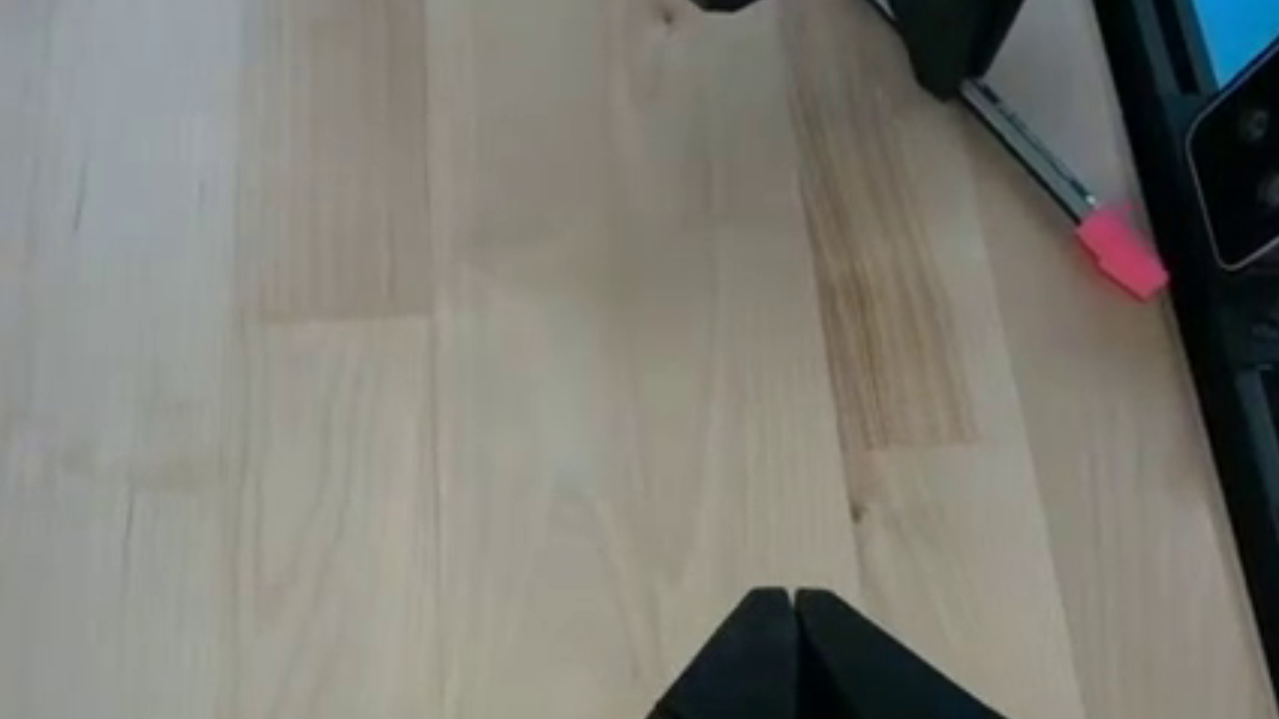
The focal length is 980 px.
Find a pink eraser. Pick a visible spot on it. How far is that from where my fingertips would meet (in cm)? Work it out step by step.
Where the fingertips would meet: at (791, 644), depth ≈ 11.0 cm
Pink eraser: at (1124, 254), depth ≈ 25.5 cm
Forward = object depth - fingertip depth = 25.5 - 11.0 = 14.5 cm
Right of the fingertips ≈ 10.1 cm
Down from the fingertips ≈ -7.7 cm
Total distance = √(forward² + right² + down²) = √(14.5² + 10.1² + (-7.7)²) = 19.3 cm
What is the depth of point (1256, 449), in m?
0.240
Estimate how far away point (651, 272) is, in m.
0.242
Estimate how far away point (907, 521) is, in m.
0.230
